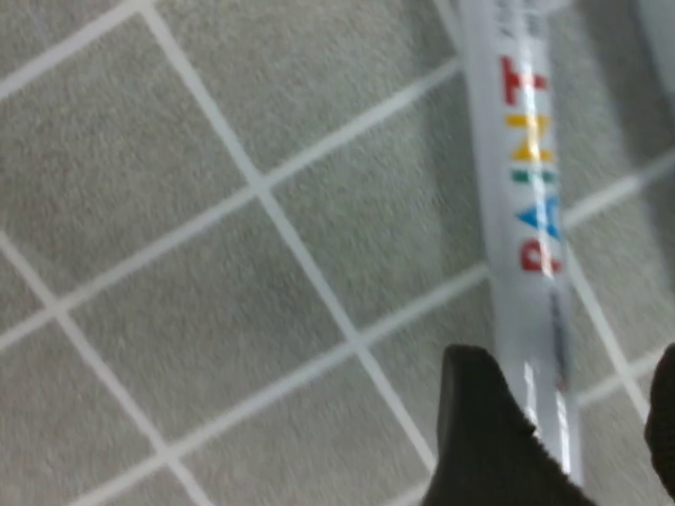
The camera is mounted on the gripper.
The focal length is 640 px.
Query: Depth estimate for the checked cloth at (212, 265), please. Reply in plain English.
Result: About 12.8 centimeters from the camera.
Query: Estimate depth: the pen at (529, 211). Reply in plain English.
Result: 12.4 centimeters or so.
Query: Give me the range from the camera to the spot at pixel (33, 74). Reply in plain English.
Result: It's 11.6 centimeters away.
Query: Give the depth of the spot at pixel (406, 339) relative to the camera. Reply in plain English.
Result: The spot at pixel (406, 339) sits about 13.6 centimeters away.
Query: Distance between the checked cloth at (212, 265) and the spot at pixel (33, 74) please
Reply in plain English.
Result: That's roughly 4.7 centimeters.
